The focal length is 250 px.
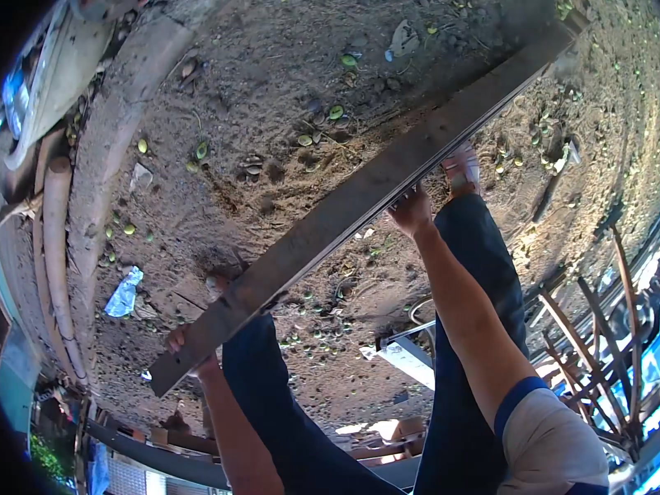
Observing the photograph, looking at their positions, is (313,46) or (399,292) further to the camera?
(399,292)

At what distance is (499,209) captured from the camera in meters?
0.681

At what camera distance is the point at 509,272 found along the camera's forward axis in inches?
15.34

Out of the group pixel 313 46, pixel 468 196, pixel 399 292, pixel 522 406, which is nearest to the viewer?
pixel 522 406

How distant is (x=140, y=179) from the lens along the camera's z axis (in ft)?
1.689

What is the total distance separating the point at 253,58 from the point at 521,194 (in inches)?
34.02

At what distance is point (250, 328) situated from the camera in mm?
618

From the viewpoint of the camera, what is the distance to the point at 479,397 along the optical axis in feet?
0.724

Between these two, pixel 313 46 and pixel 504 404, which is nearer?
pixel 504 404

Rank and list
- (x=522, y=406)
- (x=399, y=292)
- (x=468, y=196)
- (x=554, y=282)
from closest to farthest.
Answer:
(x=522, y=406) → (x=468, y=196) → (x=399, y=292) → (x=554, y=282)

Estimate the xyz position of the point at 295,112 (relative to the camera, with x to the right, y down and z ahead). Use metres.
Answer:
(-0.081, -0.288, 0.487)

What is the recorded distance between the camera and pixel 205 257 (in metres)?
0.686

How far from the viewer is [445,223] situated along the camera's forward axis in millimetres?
557

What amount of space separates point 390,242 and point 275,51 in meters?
0.585

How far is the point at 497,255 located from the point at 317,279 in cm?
51.8

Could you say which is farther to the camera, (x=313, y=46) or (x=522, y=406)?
(x=313, y=46)

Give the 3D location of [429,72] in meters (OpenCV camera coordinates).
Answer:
(0.214, -0.404, 0.445)

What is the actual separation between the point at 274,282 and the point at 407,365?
862 millimetres

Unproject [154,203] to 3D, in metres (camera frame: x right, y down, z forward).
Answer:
(-0.481, -0.117, 0.561)

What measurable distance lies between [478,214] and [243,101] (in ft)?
1.909

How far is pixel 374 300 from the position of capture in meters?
0.871

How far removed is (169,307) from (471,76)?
1.192m

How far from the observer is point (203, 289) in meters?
0.766
